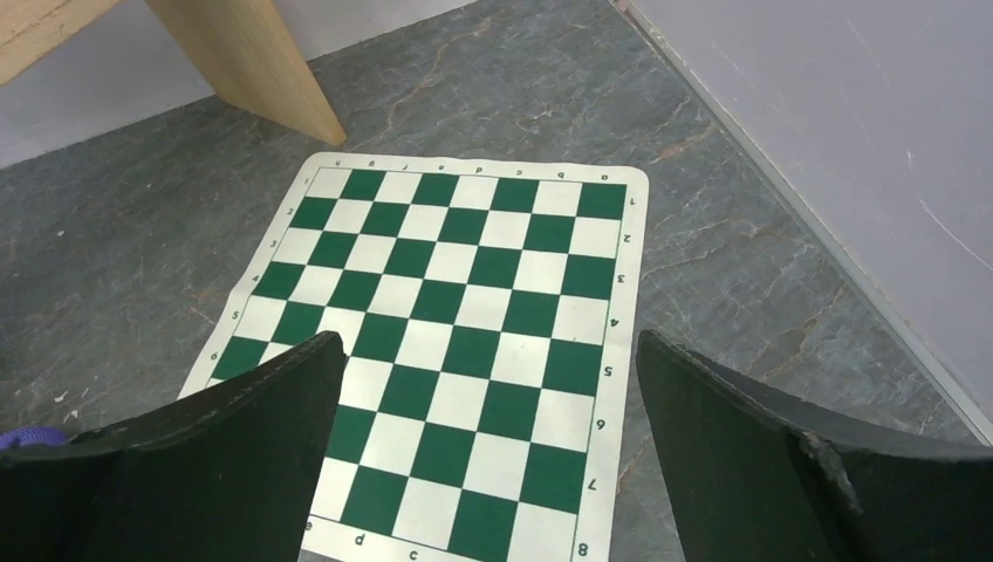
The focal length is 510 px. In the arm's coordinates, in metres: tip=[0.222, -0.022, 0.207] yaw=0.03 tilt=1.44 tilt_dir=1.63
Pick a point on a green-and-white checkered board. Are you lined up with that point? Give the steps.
Green-and-white checkered board: at (460, 260)
Where the gripper would land, going straight down: (550, 475)
Gap right in the picture ≈ -0.064 m
Gap up in the picture ≈ 0.168 m
Picture right, in the arm's axes = (cos(yaw), sin(yaw)) = (cos(0.03), sin(0.03)) = (1.000, 0.030)
Picture up, in the arm's axes = (-sin(yaw), cos(yaw)) = (-0.030, 1.000)
Move = gap right * picture right + gap up * picture up = -0.064 * (1.000, 0.030) + 0.168 * (-0.030, 1.000) = (-0.069, 0.166) m
Target = tip + move = (0.222, -0.022) + (-0.069, 0.166) = (0.153, 0.144) m
Distance to move = sqrt((-0.069)^2 + 0.166^2) = 0.180 m
Lined up (within 0.02 m)? 0.180 >= 0.02, so no
